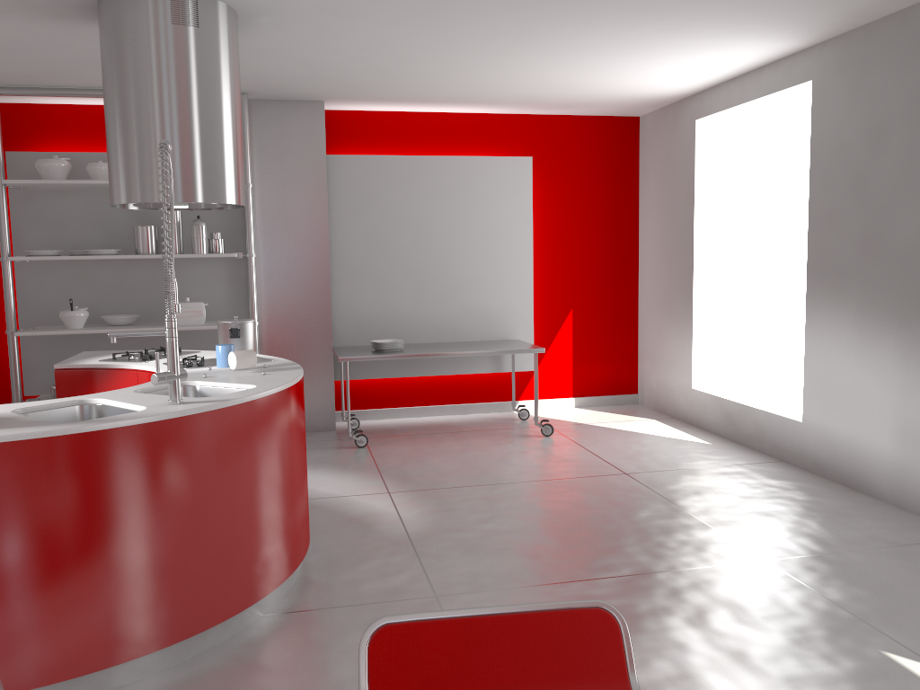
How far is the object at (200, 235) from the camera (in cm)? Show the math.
Edge pixels: (199, 215), (201, 254)
Physical size ≈ 28.2 cm
Apparent size = √((201 - 199)² + (254 - 215)²) = 39 px
Focal length ≈ 800 px
Depth = focal length × physical size / apparent size = 800 × 28.2 / 39 = 578.5 cm
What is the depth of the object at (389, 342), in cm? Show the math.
Edge pixels: (370, 341), (404, 341)
Physical size ≈ 25.6 cm
Apparent size = 404 - 370 = 34 px
Depth = focal length × physical size / apparent size = 800 × 25.6 / 34 = 602.4 cm
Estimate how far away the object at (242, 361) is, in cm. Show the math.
Edge pixels: (227, 361), (257, 358)
Physical size ≈ 13.0 cm
Apparent size = √((257 - 227)² + (361 - 358)²) = 30 px
Depth = focal length × physical size / apparent size = 800 × 13.0 / 30 = 346.7 cm
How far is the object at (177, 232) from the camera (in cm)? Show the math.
Edge pixels: (177, 209), (179, 254)
Physical size ≈ 31.9 cm
Apparent size = √((179 - 177)² + (254 - 209)²) = 45 px
Depth = focal length × physical size / apparent size = 800 × 31.9 / 45 = 567.1 cm
